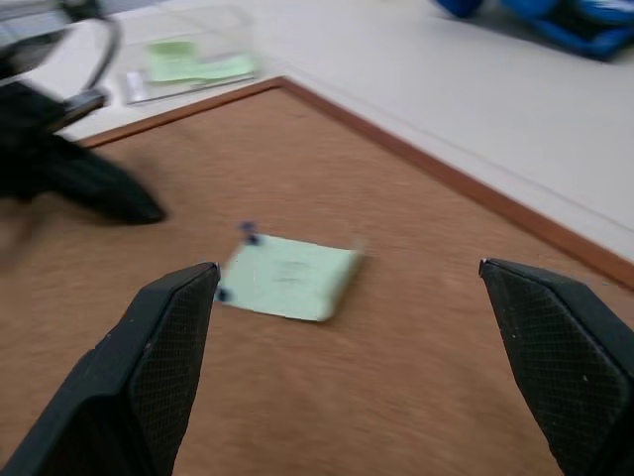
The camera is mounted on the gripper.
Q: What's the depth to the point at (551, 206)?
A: 24.7 cm
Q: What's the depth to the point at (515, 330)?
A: 8.6 cm
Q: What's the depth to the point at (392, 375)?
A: 15.9 cm
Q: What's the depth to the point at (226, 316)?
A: 18.4 cm
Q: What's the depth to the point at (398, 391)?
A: 15.4 cm
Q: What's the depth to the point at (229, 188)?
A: 26.0 cm
